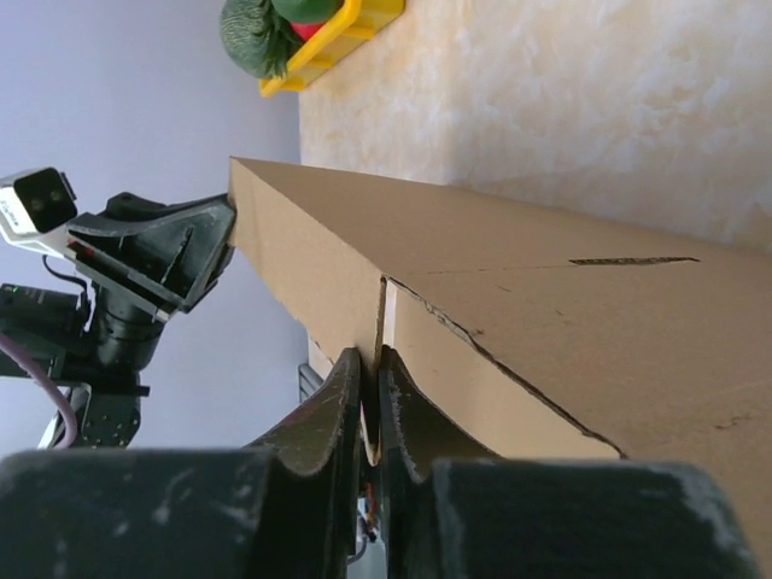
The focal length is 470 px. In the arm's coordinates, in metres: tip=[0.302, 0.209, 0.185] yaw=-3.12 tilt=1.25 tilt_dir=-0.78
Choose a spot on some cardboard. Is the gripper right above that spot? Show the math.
Cardboard: pixel (567, 334)
Spot straight below the gripper: (702, 318)
Gap right in the picture ≈ 0.057 m (as if seen from straight overhead; perspective puts the point's pixel left of the landing spot)
Gap up in the picture ≈ 0.017 m (as if seen from straight overhead; perspective puts the point's pixel below the landing spot)
Picture right, in the arm's axes = (cos(yaw), sin(yaw)) = (cos(-3.12), sin(-3.12)) = (-1.000, -0.022)
Picture up, in the arm's axes = (-sin(yaw), cos(yaw)) = (0.022, -1.000)
Move = gap right × picture right + gap up × picture up = 0.057 × (-1.000, -0.022) + 0.017 × (0.022, -1.000) = (-0.057, -0.018) m
Goal = tip + move = (0.302, 0.209) + (-0.057, -0.018) = (0.245, 0.191) m
Length of the move = √((-0.057)² + (-0.018)²) = 0.060 m
Lined up (within 0.02 m)? 0.060 ≥ 0.02, so no
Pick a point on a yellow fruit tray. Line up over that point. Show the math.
Yellow fruit tray: pixel (360, 18)
Spot straight below the gripper: (702, 318)
Gap right in the picture ≈ -0.298 m
Gap up in the picture ≈ 0.238 m
Picture right, in the arm's axes = (cos(yaw), sin(yaw)) = (cos(-3.12), sin(-3.12)) = (-1.000, -0.022)
Picture up, in the arm's axes = (-sin(yaw), cos(yaw)) = (0.022, -1.000)
Move = gap right × picture right + gap up × picture up = -0.298 × (-1.000, -0.022) + 0.238 × (0.022, -1.000) = (0.303, -0.231) m
Goal = tip + move = (0.302, 0.209) + (0.303, -0.231) = (0.605, -0.022) m
Length of the move = √(0.303² + (-0.231)²) = 0.381 m
Already lined up (within 0.02 m)? 0.381 ≥ 0.02, so no
